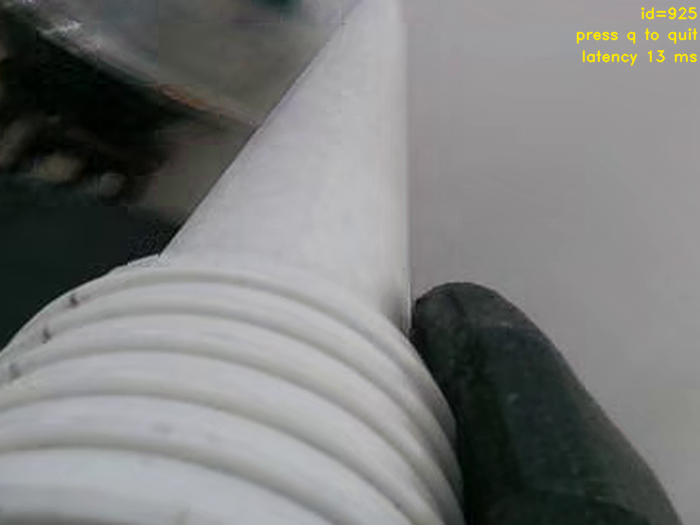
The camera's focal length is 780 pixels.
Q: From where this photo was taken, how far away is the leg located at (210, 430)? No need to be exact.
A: It's roughly 7 centimeters from the lens.
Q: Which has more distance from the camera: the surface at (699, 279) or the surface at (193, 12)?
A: The surface at (193, 12) is further away.
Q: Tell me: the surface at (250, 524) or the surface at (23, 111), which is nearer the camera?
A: The surface at (250, 524) sits closer.
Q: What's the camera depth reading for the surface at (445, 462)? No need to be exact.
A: Depth: 7 centimeters.
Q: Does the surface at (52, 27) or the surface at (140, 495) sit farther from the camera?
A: The surface at (52, 27) lies farther out.
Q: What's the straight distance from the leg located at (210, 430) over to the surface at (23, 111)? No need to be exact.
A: 100 centimeters or so.
